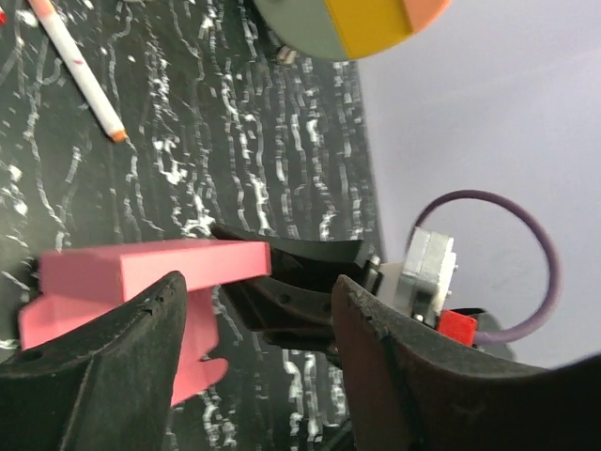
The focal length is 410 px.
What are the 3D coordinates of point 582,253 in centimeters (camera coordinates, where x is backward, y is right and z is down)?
(-68.2, 44.7, 4.4)

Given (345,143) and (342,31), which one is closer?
(342,31)

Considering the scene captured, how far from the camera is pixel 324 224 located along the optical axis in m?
0.60

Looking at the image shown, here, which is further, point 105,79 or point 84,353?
point 105,79

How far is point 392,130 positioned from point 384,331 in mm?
791

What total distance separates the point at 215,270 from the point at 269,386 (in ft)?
0.74

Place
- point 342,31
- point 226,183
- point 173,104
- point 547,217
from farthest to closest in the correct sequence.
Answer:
point 547,217, point 342,31, point 226,183, point 173,104

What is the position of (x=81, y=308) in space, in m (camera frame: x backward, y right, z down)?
(-0.226, -0.129, 0.049)

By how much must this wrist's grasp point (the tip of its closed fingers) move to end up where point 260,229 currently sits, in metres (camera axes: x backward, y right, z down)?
(-0.306, -0.030, -0.014)

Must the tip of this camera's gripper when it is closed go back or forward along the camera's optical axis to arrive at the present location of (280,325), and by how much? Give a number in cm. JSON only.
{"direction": "forward", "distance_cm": 15.4}

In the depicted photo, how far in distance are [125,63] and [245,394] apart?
319 mm

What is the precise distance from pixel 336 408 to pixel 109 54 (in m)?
0.49

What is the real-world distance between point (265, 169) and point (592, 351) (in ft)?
1.97

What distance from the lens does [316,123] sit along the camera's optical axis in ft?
2.06

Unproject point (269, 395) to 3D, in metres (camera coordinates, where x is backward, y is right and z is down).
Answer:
(-0.426, -0.033, 0.179)

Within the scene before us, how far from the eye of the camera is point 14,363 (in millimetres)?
65

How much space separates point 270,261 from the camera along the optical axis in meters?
0.31

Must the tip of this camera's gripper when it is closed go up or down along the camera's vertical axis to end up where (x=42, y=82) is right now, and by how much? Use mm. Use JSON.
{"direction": "up", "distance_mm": 116}

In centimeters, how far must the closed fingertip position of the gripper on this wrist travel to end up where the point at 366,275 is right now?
15.1

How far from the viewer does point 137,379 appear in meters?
0.09

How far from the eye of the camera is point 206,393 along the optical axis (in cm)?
34.7

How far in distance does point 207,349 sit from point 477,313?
0.712 feet

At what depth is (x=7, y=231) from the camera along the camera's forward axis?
22.5cm

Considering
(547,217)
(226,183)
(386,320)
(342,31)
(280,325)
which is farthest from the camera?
(547,217)

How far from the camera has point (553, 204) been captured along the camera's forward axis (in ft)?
2.30

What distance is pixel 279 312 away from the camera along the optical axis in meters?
0.30

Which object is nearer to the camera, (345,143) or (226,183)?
(226,183)
